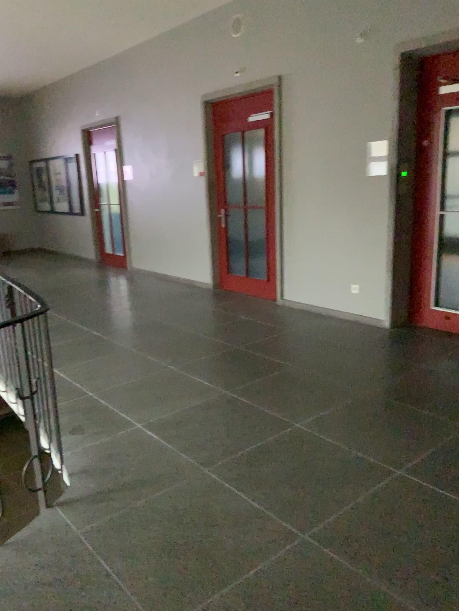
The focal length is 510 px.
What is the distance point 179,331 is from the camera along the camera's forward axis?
495 centimetres

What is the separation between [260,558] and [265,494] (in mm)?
416

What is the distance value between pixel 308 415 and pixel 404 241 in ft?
7.71

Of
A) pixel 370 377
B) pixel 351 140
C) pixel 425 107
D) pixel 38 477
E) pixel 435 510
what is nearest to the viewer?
pixel 435 510

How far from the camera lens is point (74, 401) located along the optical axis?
11.4ft

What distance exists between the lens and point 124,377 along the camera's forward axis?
389 centimetres

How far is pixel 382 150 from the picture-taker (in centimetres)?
451

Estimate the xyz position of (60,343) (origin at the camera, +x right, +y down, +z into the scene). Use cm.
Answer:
(-157, 42, 472)

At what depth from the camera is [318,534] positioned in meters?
2.08

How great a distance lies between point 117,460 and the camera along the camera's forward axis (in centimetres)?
269

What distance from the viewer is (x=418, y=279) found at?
15.4 feet

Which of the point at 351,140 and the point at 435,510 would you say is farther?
the point at 351,140

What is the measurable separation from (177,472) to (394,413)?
54.9 inches

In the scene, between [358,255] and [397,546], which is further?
[358,255]

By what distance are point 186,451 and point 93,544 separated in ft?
2.59

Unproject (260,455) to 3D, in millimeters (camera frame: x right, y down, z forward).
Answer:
(170, 833, 2693)

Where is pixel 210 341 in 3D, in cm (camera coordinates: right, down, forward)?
(-17, 39, 464)

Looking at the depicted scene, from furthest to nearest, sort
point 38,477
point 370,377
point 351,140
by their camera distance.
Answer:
1. point 351,140
2. point 370,377
3. point 38,477

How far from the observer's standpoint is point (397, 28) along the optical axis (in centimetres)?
423

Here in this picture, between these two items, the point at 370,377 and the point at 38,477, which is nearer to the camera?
the point at 38,477

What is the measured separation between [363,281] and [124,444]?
294 cm

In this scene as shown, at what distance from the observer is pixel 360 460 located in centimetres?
260

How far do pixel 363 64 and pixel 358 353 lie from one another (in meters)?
2.53
